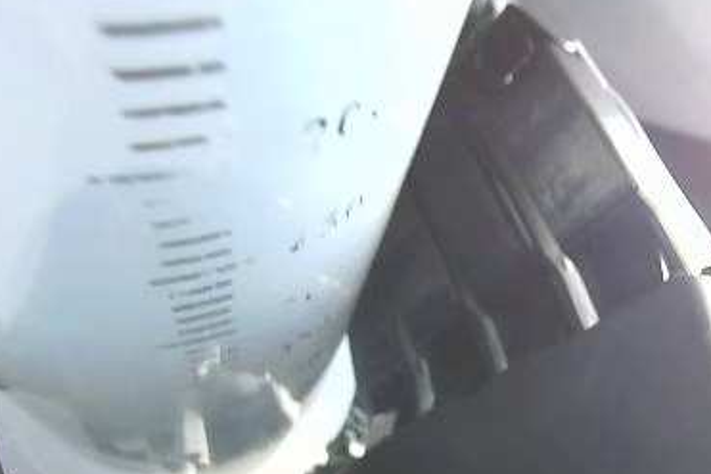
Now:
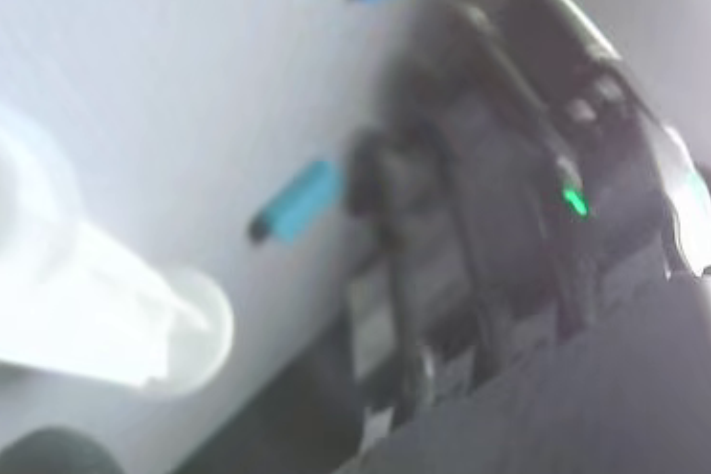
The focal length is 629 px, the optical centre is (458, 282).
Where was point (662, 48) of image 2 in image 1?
[590, 10]
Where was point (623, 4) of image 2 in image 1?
out of view
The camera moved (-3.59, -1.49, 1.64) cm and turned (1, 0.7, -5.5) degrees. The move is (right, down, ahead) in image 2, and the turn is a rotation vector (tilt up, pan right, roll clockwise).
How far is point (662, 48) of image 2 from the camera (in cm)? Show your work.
In image 1: (590, 10)
Lens distortion: small
With the camera's turn undone = (590, 10) rotated by (-1, -0.7, 5.5) degrees = (606, 37)
Disparity in x = 606 − 662 = -56 px
Pixels from centre = 606 − 458 = 148 px
Depth = (focal length × move right − pixels from centre × move ahead) ÷ disparity = (629 × (-3.59) − 148 × 1.64) ÷ (-56) = (-2258.11 − 242.72) ÷ (-56) = -2500.83 ÷ (-56) = 44.7 cm
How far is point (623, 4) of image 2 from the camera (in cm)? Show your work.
In image 1: out of view, so can't triangulate
Depth by eye ≈ 43.6 cm
